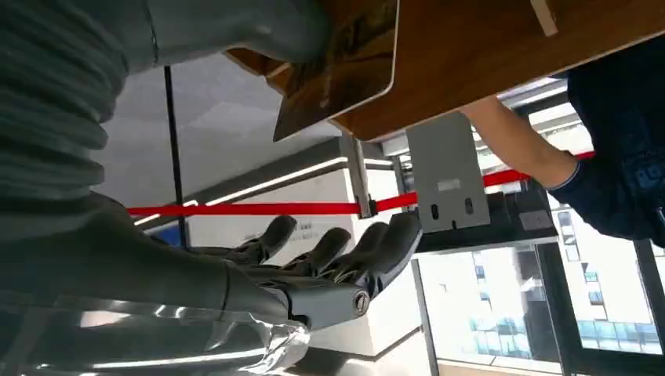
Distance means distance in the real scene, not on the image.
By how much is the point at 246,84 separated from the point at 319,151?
162.0cm

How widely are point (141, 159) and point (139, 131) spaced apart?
2.519 feet

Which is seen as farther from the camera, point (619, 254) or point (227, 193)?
point (227, 193)

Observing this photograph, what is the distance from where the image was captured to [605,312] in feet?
9.32

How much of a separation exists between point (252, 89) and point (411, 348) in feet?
10.26

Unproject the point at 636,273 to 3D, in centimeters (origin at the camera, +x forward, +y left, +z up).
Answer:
(271.3, -244.8, -67.3)

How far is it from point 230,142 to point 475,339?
345.1 cm

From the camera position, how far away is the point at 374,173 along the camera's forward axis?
3896 millimetres

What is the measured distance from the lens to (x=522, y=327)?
11.679 ft

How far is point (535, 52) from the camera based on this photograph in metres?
0.13

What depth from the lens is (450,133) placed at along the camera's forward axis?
106.2 centimetres

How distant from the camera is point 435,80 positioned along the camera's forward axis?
156 mm

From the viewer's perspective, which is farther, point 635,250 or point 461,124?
point 635,250

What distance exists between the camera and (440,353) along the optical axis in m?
4.14

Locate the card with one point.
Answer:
(337, 63)

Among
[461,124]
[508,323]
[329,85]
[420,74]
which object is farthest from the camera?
[508,323]

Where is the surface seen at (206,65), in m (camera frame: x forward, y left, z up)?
(1.722, 0.645, 0.639)

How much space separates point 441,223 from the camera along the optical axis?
1032mm
